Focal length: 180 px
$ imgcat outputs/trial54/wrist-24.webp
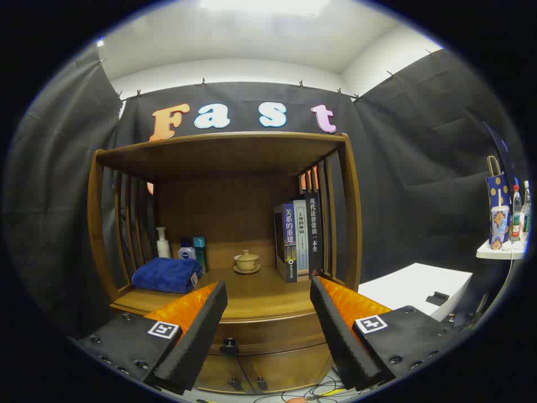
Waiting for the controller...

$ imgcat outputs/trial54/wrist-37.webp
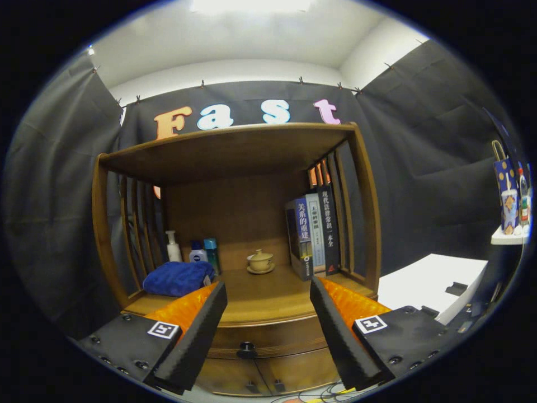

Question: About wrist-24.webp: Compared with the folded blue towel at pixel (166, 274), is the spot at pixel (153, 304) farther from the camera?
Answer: No

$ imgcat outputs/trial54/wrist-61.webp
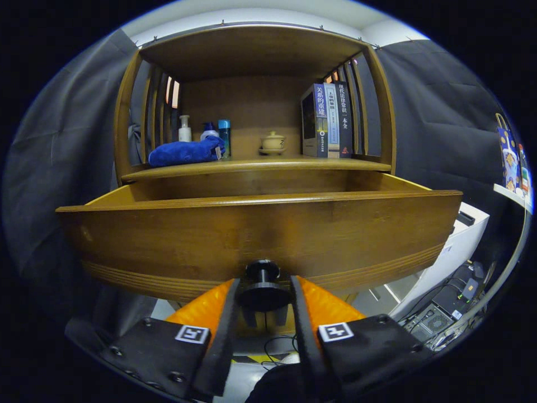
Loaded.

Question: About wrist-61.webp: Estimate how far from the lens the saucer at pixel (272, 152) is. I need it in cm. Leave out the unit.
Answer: 63.0

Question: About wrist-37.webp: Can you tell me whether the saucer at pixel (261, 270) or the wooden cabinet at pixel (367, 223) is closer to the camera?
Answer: wooden cabinet

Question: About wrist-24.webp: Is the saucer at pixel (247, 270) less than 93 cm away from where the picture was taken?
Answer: Yes

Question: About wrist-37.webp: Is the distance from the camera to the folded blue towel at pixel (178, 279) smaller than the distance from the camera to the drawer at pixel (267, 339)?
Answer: No

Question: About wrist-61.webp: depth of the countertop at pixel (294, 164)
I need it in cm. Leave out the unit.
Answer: 32.7

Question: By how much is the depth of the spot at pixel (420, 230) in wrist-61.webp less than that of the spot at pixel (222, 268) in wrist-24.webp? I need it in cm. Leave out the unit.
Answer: 54.4

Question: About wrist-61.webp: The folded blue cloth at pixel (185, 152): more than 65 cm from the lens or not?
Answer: No

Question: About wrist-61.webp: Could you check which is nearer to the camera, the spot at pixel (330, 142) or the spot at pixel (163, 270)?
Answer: spot at pixel (163, 270)

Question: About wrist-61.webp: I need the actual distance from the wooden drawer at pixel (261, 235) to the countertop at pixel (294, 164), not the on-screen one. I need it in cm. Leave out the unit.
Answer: 22.5

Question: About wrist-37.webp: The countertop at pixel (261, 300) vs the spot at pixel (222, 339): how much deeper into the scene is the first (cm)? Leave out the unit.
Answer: 13.1

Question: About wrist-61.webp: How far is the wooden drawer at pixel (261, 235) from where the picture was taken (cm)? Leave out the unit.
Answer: 13.7

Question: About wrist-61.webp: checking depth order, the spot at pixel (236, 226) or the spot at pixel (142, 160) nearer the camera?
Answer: spot at pixel (236, 226)

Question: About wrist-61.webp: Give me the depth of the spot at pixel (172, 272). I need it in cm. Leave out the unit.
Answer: 14.5

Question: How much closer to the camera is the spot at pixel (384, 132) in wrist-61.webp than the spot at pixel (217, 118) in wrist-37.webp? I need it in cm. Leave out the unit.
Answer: 102.5

